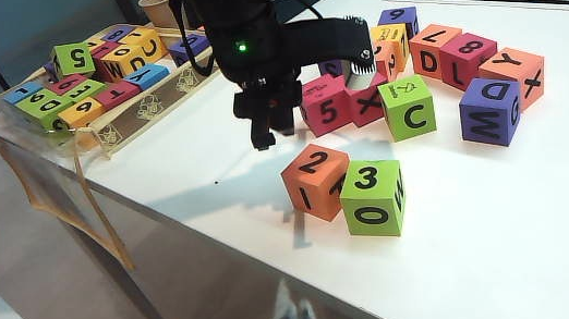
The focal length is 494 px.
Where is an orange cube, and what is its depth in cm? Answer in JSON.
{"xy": [314, 180], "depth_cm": 47.6}
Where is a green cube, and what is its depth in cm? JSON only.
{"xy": [373, 198], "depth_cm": 44.0}
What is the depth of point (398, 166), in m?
0.47
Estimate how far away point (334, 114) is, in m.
0.60
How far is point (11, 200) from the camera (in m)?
2.00
